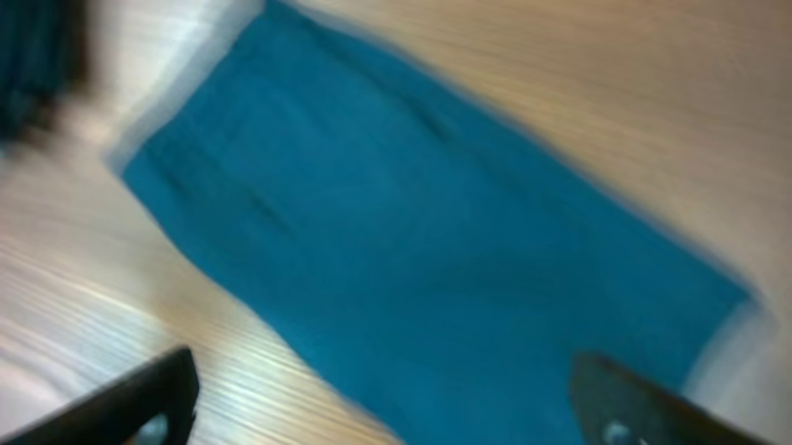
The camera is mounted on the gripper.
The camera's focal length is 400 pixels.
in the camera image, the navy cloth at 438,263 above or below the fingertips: Above
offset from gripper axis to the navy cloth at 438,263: Right 3.7 centimeters / down 9.9 centimeters
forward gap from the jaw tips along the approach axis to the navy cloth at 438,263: 21.7 centimeters
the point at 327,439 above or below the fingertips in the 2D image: Below
